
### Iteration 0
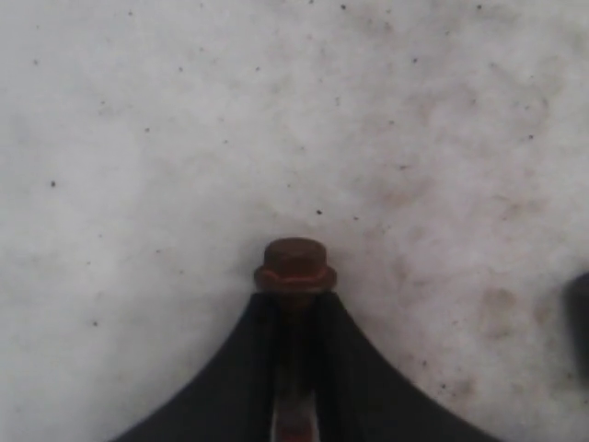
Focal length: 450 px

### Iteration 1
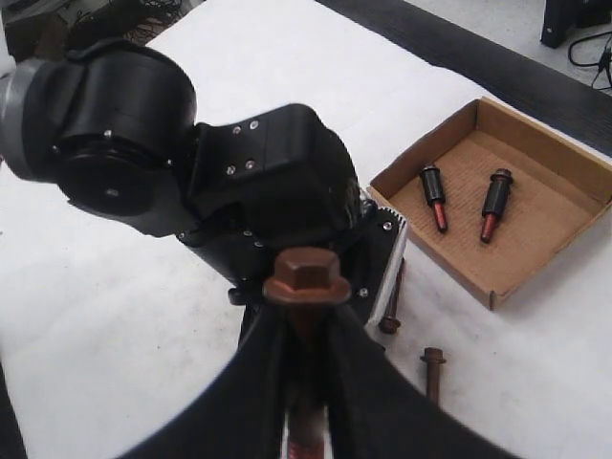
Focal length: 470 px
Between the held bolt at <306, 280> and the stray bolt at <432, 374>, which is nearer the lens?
The held bolt
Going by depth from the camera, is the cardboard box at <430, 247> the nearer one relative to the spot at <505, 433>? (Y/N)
N
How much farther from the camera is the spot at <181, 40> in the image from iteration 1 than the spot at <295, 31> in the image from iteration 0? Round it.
66 cm
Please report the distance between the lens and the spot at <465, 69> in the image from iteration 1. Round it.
55 cm
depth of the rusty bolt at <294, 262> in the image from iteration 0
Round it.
10 cm
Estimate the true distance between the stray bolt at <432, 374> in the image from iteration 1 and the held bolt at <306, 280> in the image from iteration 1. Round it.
31 cm
